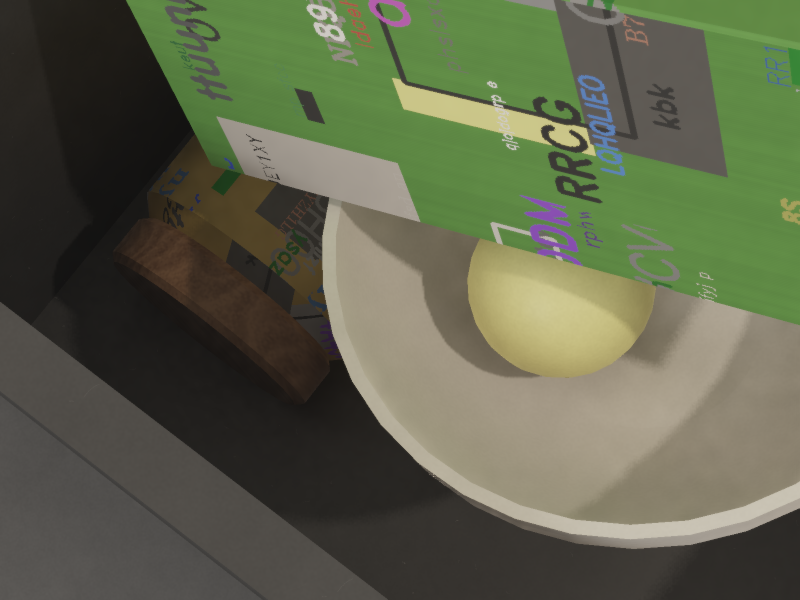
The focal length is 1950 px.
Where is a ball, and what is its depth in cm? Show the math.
Position in the image: (554, 310)
Endpoints: (468, 295), (634, 340)
Apparent size = √((634 - 468)² + (340 - 295)²) = 172 px
True size ≈ 3.9 cm
Distance from the camera = focal length · true size / apparent size = 1950 · 3.9 / 172 = 44.2 cm
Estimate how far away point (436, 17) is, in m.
0.351
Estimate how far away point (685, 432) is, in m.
0.450
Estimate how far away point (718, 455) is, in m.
0.445
